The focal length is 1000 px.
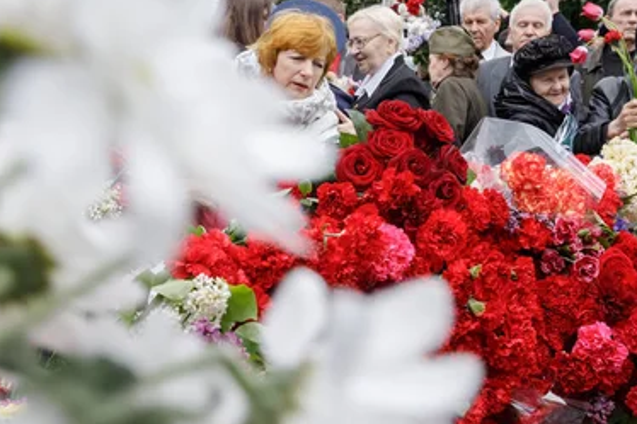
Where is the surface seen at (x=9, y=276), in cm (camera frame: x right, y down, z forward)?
(-11, 2, 35)

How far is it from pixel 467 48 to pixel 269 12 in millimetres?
1191

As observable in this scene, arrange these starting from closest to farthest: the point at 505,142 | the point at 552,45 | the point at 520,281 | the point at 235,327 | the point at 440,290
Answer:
the point at 440,290
the point at 235,327
the point at 520,281
the point at 505,142
the point at 552,45

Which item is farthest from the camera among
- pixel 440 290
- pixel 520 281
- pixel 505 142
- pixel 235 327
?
pixel 505 142

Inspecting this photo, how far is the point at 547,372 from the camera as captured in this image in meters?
2.73

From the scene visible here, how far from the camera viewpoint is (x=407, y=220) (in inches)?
107

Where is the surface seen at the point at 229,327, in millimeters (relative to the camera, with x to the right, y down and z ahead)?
(-201, 259, 2240)

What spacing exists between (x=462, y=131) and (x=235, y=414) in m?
4.49

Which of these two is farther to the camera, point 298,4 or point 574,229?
point 298,4

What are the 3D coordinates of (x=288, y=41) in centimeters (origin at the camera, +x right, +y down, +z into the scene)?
(-11, -61, 354)

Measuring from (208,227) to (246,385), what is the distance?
7.86ft

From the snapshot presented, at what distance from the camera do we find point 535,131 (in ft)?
10.8

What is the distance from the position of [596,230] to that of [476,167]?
424mm

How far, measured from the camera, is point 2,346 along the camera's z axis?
32cm

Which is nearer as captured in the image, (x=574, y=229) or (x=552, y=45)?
(x=574, y=229)

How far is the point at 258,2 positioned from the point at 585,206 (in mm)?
2096

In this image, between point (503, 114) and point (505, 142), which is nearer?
point (505, 142)

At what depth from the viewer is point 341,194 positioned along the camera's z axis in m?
2.68

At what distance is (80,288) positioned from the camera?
33 centimetres

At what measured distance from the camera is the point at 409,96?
14.5ft

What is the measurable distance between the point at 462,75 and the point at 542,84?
791mm

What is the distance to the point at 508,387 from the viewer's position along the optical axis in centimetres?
260

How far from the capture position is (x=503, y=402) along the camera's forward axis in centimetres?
259
